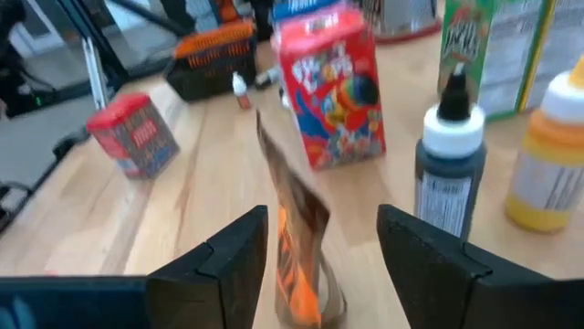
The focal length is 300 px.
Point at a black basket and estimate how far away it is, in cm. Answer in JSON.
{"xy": [197, 73], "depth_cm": 44.9}
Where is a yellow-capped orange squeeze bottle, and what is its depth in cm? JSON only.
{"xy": [542, 200], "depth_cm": 17.2}
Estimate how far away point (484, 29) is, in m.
0.228
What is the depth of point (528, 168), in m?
0.169
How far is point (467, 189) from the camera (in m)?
0.155
